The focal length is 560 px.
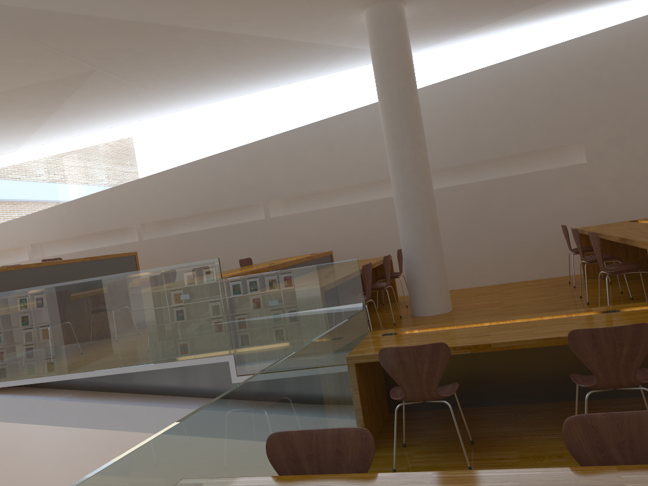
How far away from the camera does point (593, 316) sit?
345cm

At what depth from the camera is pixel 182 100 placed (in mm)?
8182

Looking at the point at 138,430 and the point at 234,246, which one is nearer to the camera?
the point at 138,430

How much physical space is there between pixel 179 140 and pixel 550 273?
576 cm

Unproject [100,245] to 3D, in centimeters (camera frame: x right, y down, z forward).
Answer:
(-375, 4, 940)

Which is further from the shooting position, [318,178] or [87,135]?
[87,135]

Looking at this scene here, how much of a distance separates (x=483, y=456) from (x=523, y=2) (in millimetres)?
5179

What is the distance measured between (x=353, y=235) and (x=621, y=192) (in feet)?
11.3

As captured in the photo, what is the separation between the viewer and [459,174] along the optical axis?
768cm

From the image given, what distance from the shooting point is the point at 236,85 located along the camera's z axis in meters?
7.87

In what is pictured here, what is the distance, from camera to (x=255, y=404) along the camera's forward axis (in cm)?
251

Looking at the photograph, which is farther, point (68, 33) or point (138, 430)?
point (68, 33)

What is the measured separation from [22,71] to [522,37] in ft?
20.2

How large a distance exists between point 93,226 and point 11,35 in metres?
4.01

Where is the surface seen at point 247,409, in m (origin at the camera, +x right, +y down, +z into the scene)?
(-0.33, 0.72, 2.44)

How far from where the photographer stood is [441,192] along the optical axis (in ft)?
24.8

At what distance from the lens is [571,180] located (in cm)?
709

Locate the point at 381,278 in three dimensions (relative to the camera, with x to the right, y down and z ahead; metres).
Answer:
(0.70, 0.42, 6.74)

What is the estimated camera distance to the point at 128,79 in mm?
7132

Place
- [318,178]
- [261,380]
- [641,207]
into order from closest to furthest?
[261,380] → [641,207] → [318,178]

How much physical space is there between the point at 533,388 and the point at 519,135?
4.30 meters

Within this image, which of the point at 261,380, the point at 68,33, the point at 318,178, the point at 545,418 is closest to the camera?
the point at 261,380

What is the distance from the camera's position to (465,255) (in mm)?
7505
